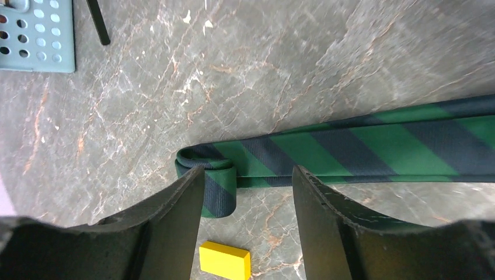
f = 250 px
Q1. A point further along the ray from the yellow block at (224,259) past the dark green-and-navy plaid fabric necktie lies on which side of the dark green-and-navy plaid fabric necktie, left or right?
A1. right

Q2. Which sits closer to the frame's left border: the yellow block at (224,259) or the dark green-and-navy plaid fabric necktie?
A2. the yellow block

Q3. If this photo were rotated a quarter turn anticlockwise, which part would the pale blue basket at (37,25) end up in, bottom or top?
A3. bottom

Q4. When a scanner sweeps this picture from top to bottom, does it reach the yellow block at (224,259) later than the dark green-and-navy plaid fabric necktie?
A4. yes

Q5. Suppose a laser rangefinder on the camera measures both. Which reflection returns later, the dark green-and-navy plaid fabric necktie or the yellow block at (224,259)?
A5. the yellow block

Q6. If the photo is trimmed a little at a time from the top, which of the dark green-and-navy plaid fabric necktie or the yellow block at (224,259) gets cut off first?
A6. the dark green-and-navy plaid fabric necktie

